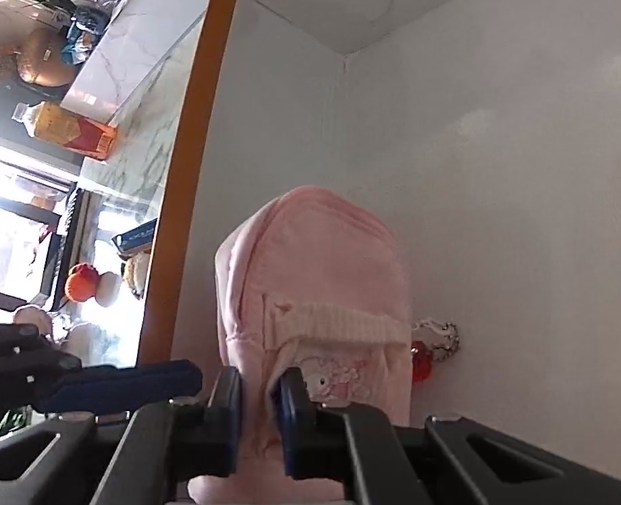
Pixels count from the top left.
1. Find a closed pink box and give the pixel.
I can't spot any closed pink box.
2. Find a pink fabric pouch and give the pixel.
318,266
